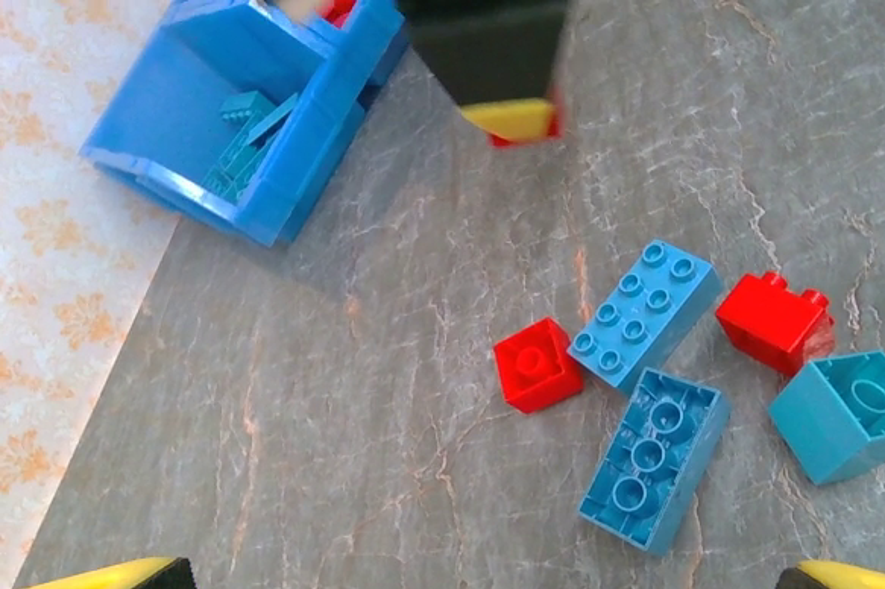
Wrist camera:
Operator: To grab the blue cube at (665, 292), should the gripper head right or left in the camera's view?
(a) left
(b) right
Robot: (b)
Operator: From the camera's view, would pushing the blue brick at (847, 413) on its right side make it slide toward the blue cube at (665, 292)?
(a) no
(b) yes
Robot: (b)
